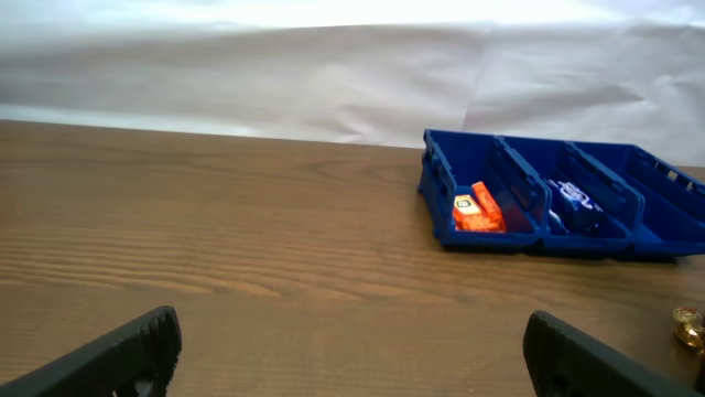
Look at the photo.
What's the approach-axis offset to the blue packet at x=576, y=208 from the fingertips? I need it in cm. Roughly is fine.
30

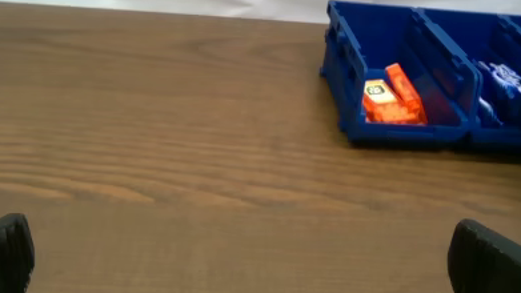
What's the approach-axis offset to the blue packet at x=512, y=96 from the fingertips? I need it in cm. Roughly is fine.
30

